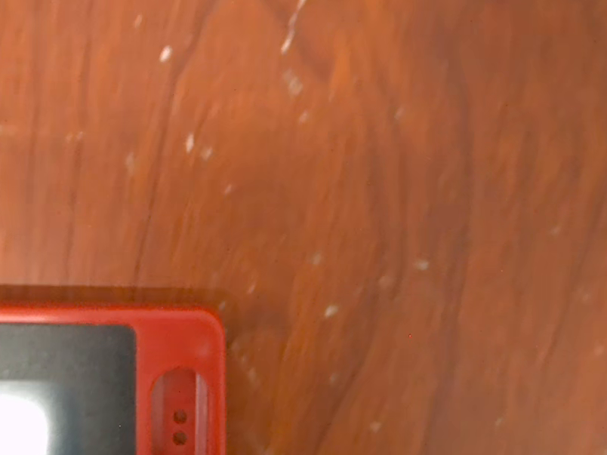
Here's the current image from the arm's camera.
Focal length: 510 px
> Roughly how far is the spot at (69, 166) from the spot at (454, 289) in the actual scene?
6.9 cm
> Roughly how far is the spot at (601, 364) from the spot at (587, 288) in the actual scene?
1.4 cm
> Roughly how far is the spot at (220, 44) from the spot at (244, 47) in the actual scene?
0.4 cm
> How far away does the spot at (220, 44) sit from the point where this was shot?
8.1 cm
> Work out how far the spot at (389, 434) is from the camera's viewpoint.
9.5 cm
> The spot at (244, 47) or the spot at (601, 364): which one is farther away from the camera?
the spot at (601, 364)
